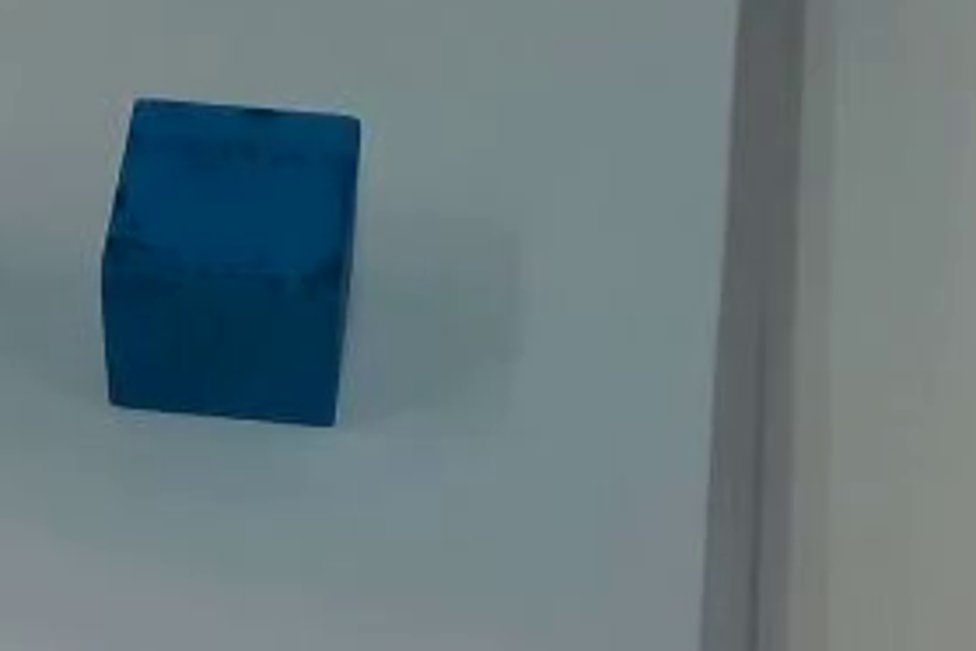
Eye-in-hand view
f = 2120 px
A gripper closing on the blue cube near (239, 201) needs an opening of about 50 millimeters.
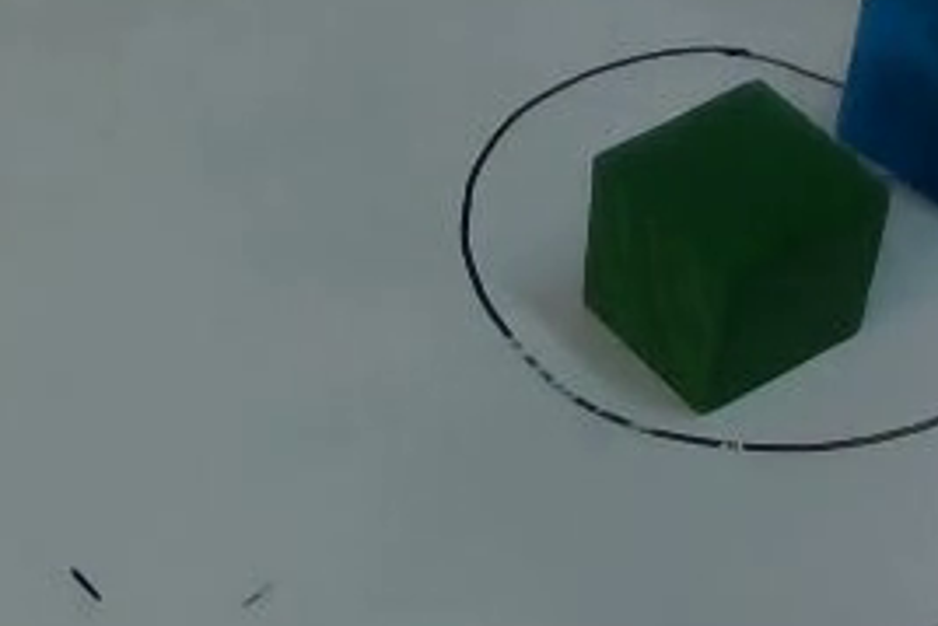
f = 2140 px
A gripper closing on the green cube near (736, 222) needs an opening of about 73 millimeters.
